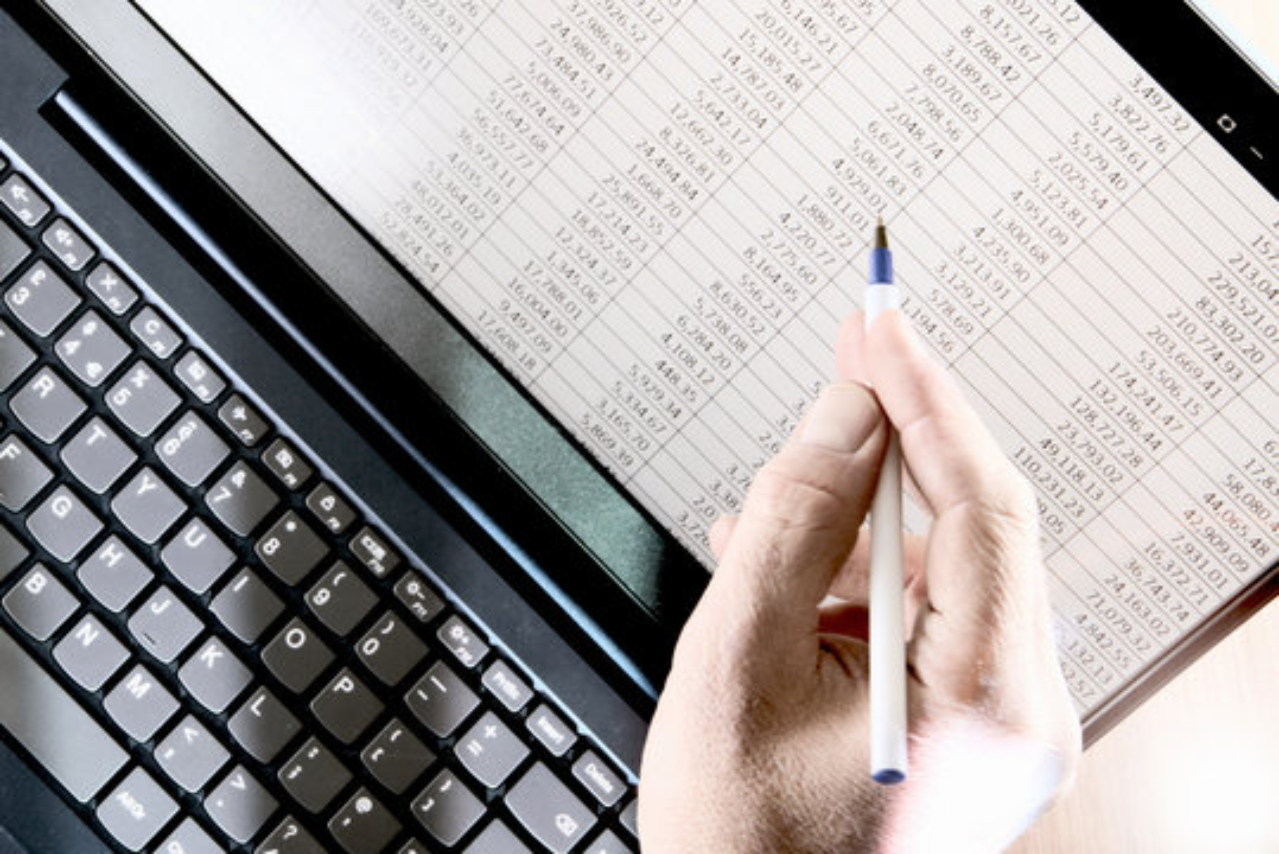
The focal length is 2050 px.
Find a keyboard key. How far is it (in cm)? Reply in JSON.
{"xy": [240, 805], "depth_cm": 54.2}
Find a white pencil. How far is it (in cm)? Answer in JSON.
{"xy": [886, 568], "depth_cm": 46.7}
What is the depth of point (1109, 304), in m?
0.535
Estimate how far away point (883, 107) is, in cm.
53.9
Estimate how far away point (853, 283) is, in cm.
55.0
